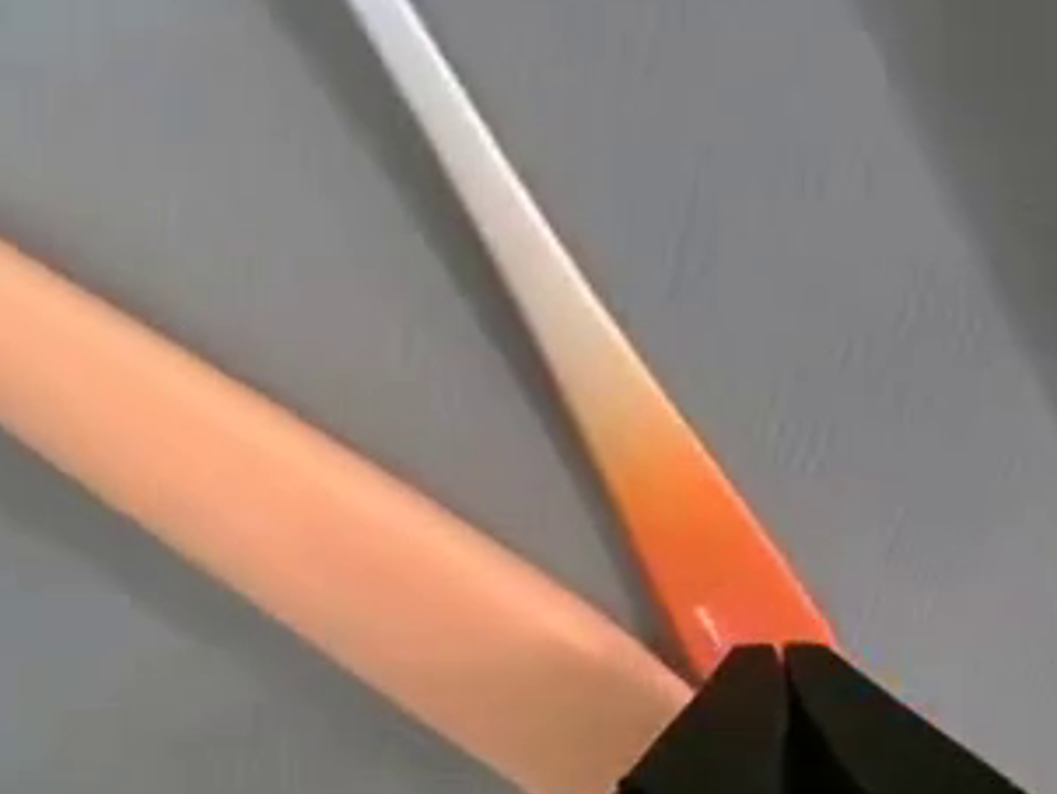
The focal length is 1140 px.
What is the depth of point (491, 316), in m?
0.100
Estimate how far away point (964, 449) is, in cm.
11.1
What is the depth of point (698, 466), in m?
0.105
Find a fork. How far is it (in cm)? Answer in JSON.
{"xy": [141, 421], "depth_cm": 9.4}
